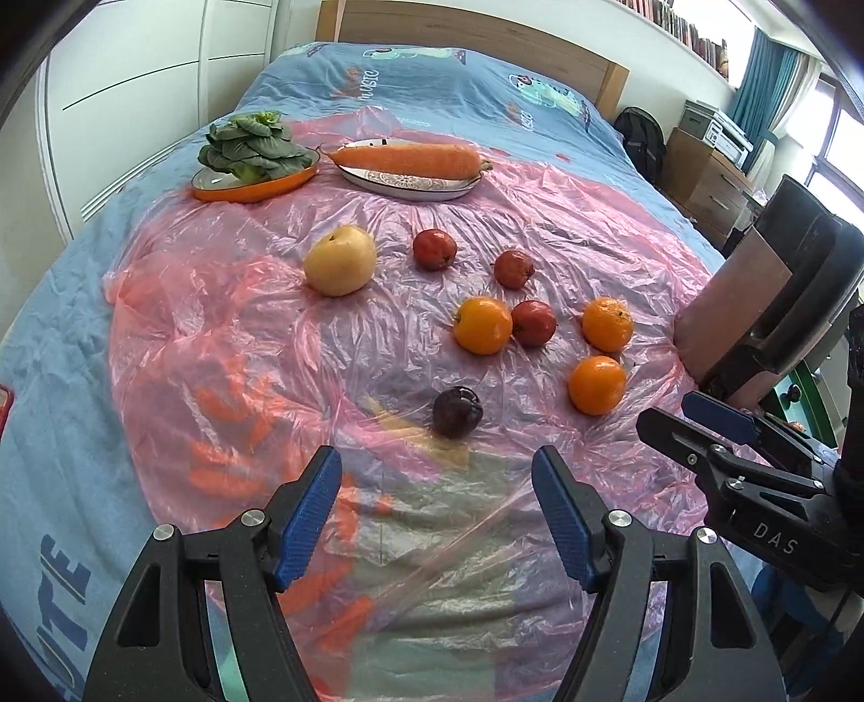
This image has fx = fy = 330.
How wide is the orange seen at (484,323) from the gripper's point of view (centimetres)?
3.7 cm
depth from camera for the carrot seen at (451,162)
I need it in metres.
0.351 m
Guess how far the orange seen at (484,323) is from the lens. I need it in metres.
0.204 m
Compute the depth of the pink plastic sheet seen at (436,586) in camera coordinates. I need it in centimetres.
12.5 cm
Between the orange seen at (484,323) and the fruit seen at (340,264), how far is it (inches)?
4.0 in
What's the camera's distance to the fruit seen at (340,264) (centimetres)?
20.4 cm
